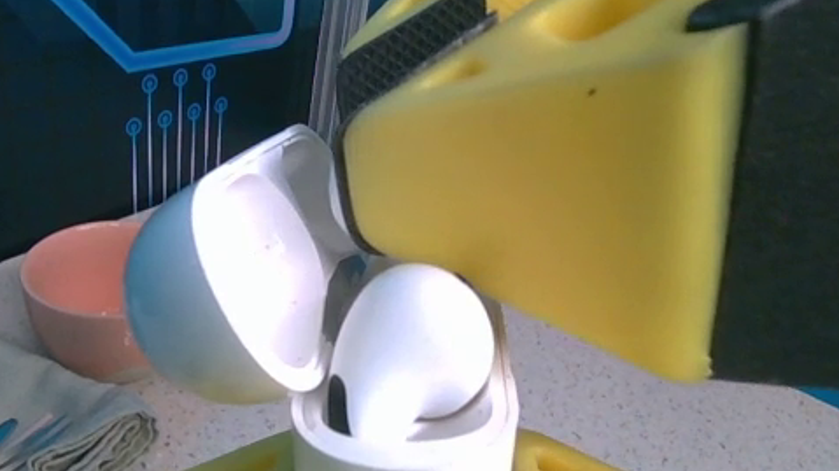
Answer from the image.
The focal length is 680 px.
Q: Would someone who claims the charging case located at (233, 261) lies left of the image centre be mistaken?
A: no
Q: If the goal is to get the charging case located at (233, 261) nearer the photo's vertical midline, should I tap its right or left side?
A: left
